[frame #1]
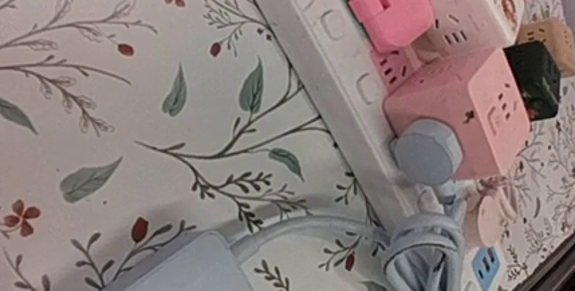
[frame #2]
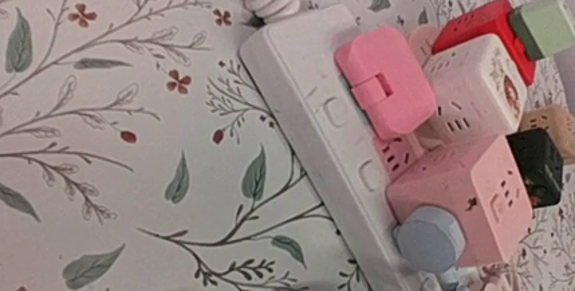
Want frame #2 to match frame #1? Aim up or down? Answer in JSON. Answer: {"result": "down"}
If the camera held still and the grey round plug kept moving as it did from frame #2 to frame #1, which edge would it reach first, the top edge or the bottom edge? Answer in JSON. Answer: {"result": "the top edge"}
